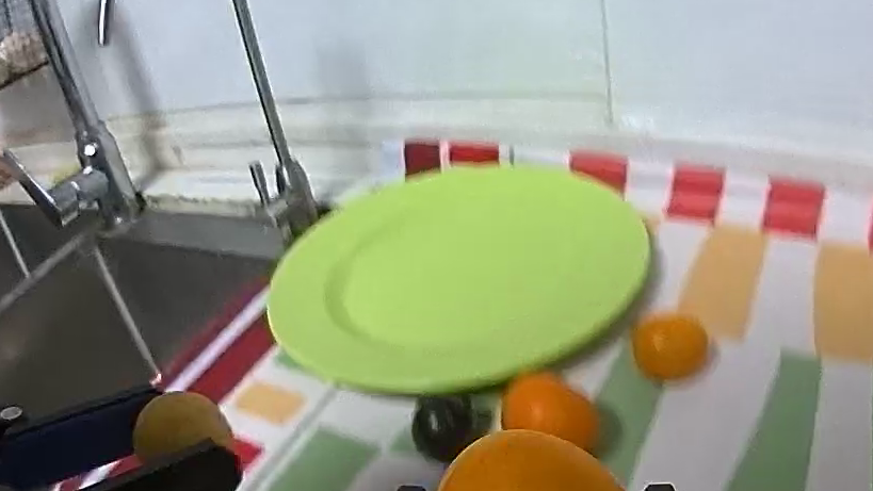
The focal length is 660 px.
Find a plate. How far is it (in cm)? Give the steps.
Location: (462, 277)
Edge pixels: (270, 326), (653, 235)
Size in pixels = √((653 − 270)² + (326 − 235)²) = 394 px
True size ≈ 21.4 cm
Distance = focal length × true size / size in pixels = 660 × 21.4 / 394 = 35.8 cm
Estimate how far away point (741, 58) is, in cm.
37.1
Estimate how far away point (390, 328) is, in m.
0.341
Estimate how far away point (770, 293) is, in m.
0.338
